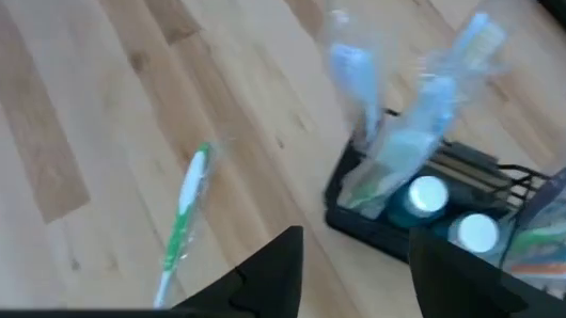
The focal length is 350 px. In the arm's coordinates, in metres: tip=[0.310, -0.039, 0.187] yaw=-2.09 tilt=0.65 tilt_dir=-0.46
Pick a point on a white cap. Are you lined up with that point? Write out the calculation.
White cap: at (428, 194)
Where the gripper would land, going straight down: (346, 268)
Offset right in the picture ≈ 0.048 m
Offset up in the picture ≈ 0.039 m
Picture right, in the arm's axes = (cos(yaw), sin(yaw)) = (cos(-2.09), sin(-2.09)) = (-0.496, -0.868)
Picture up, in the arm's axes = (-sin(yaw), cos(yaw)) = (0.868, -0.496)
Move = offset right × picture right + offset up × picture up = 0.048 × (-0.496, -0.868) + 0.039 × (0.868, -0.496) = (0.010, -0.061) m
Goal = tip + move = (0.310, -0.039) + (0.010, -0.061) = (0.320, -0.100) m
Length of the move = √(0.010² + (-0.061)²) = 0.062 m
Lined up (within 0.02 m)? 0.062 ≥ 0.02, so no
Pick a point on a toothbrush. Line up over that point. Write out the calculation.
Toothbrush: at (197, 176)
Where the gripper would land, going straight down: (346, 268)
Offset right in the picture ≈ -0.136 m
Offset up in the picture ≈ 0.080 m
Picture right, in the arm's axes = (cos(yaw), sin(yaw)) = (cos(-2.09), sin(-2.09)) = (-0.496, -0.868)
Picture up, in the arm's axes = (-sin(yaw), cos(yaw)) = (0.868, -0.496)
Move = offset right × picture right + offset up × picture up = -0.136 × (-0.496, -0.868) + 0.080 × (0.868, -0.496) = (0.137, 0.078) m
Goal = tip + move = (0.310, -0.039) + (0.137, 0.078) = (0.447, 0.039) m
Length of the move = √(0.137² + 0.078²) = 0.158 m
Already lined up (within 0.02 m)? 0.158 ≥ 0.02, so no
